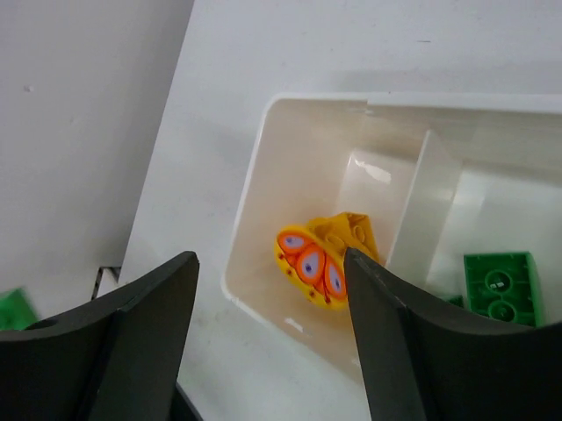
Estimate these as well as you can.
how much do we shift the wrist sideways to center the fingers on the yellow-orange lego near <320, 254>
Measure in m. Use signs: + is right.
+0.030
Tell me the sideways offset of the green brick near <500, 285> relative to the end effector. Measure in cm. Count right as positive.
+12.1
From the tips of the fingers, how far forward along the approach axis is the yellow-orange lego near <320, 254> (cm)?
4.0
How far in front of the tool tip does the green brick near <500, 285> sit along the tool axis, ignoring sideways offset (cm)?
0.5
